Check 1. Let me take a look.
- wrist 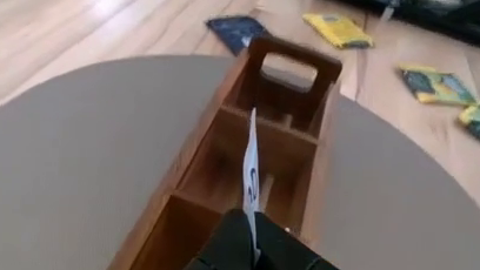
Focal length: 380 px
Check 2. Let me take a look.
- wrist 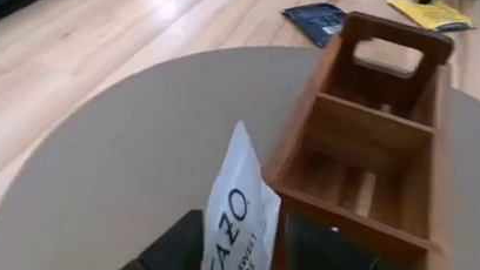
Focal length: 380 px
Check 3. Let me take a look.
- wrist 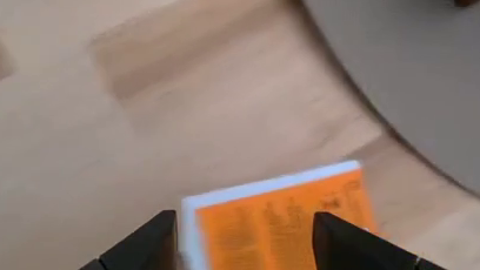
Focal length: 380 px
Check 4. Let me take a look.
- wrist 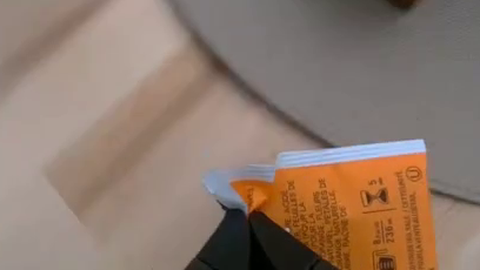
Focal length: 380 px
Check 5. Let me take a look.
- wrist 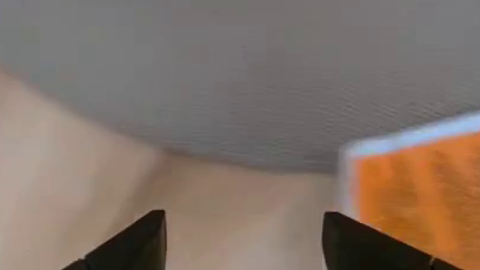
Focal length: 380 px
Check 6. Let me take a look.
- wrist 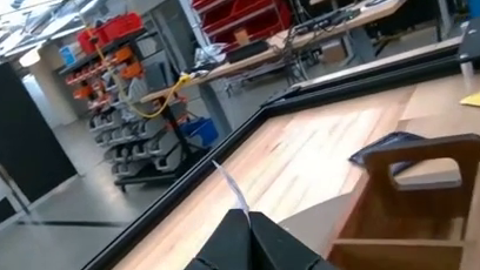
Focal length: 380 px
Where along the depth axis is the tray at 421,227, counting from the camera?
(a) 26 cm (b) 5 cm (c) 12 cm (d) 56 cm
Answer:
a
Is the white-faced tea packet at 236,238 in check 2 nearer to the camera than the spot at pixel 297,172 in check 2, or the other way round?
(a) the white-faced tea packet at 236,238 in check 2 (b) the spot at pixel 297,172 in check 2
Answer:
a
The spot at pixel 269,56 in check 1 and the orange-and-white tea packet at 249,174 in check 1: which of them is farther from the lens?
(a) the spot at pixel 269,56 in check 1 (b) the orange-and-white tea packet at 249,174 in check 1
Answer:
a
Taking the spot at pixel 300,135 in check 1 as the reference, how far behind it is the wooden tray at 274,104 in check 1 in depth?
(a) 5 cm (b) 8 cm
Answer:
b
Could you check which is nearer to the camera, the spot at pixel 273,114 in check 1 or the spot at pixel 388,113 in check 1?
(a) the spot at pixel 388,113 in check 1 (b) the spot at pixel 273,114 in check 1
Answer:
b
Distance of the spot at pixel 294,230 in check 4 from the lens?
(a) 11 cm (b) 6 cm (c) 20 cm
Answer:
a
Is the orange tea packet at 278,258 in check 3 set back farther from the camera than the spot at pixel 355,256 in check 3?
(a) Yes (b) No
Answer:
a
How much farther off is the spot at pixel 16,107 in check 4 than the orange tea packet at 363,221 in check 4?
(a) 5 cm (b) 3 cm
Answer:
a
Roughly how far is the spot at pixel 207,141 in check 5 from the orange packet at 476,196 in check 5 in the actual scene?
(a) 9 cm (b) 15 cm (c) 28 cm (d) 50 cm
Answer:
a
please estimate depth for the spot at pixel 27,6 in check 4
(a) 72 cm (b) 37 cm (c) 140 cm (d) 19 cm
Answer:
d
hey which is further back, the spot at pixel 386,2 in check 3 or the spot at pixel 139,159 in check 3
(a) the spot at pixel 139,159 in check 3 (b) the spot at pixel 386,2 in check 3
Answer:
b
